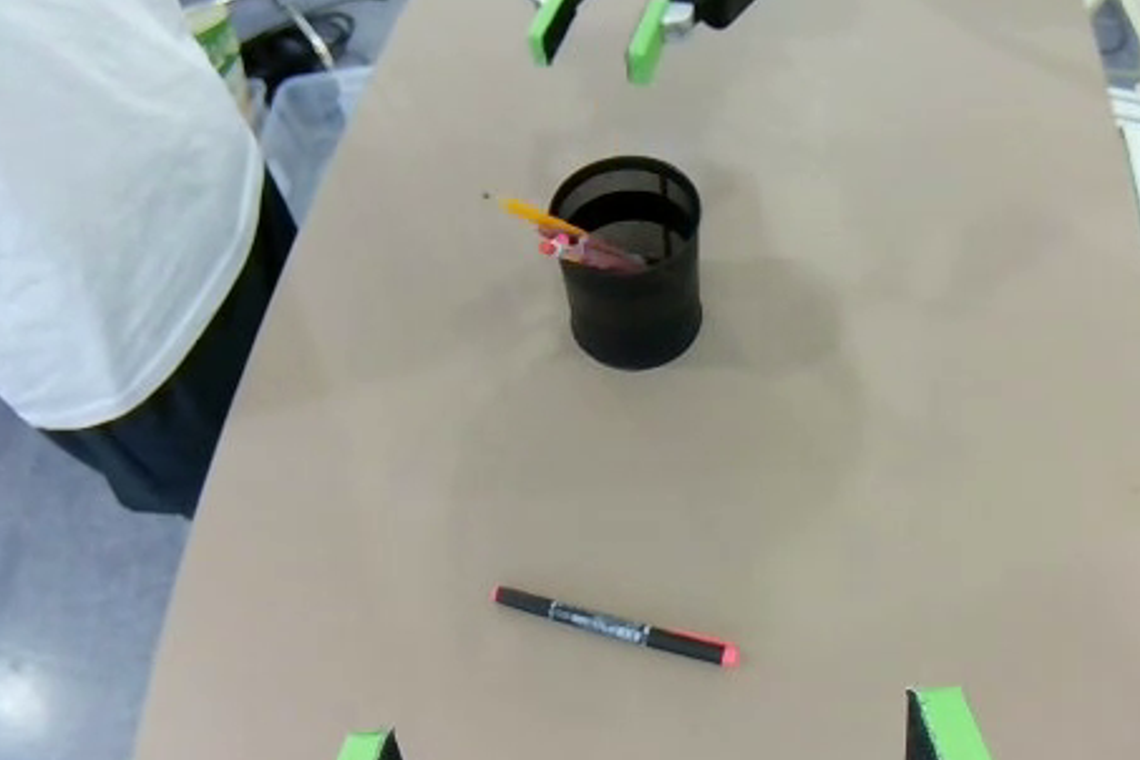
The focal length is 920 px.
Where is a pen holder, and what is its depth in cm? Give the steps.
Pixel: (635, 320)
Endpoints: (616, 160), (654, 365)
Apparent span = √((654 - 616)² + (365 - 160)²) = 208 px
Physical span ≈ 12.4 cm
Depth = focal length × physical span / apparent span = 920 × 12.4 / 208 = 54.8 cm
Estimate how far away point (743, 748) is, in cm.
45.9
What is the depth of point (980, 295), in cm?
56.0
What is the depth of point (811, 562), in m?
0.497
